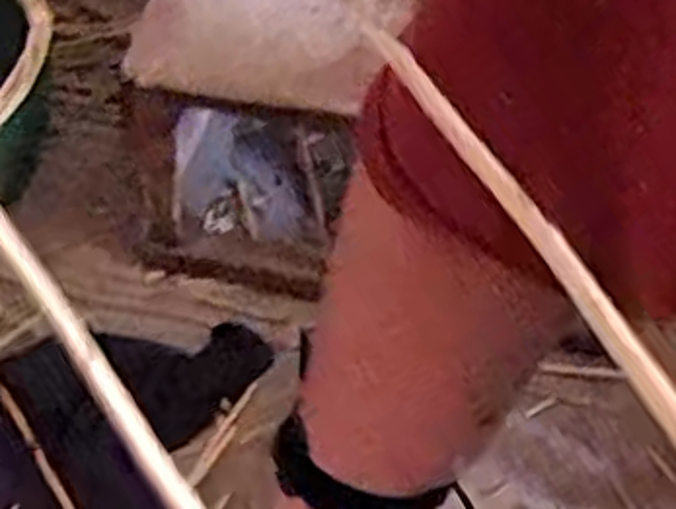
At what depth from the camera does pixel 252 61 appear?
85.5 cm

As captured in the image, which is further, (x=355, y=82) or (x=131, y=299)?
(x=131, y=299)

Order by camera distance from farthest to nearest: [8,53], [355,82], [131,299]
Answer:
1. [8,53]
2. [131,299]
3. [355,82]

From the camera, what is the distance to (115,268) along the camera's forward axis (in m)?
1.034

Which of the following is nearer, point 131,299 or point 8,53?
point 131,299

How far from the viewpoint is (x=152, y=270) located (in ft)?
3.393

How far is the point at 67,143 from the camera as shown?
1.169 metres

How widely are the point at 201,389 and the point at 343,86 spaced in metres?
0.300

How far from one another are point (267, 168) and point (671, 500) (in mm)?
514

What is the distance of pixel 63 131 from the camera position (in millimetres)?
1177

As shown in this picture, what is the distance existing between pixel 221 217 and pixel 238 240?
50mm

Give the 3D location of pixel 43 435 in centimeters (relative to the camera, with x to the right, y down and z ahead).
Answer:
(-23.0, 14.2, 84.0)

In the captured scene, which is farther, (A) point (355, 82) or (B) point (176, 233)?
(B) point (176, 233)

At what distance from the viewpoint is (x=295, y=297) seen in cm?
100.2

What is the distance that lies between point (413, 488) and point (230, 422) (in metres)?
0.459

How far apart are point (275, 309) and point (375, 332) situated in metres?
0.558

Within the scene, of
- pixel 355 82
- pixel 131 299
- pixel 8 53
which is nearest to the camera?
pixel 355 82

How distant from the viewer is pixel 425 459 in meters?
0.460

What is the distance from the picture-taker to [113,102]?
120.7 cm

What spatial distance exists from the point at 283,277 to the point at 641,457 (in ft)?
1.103

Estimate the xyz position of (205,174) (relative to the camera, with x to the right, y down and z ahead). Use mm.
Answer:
(-140, -84, 1139)

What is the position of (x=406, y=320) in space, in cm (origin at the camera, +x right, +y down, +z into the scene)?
(2.6, 2.6, 43.3)

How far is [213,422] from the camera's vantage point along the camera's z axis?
0.908 meters
